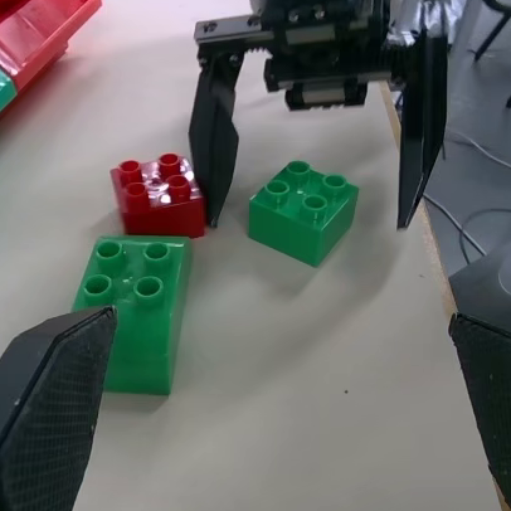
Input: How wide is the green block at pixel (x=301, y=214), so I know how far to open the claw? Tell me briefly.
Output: I'd estimate 1.5 inches.
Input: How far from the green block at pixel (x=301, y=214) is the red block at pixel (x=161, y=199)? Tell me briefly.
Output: It's about 2.2 inches.
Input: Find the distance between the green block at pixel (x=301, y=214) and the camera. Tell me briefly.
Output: Roughly 7.3 inches from the viewpoint.
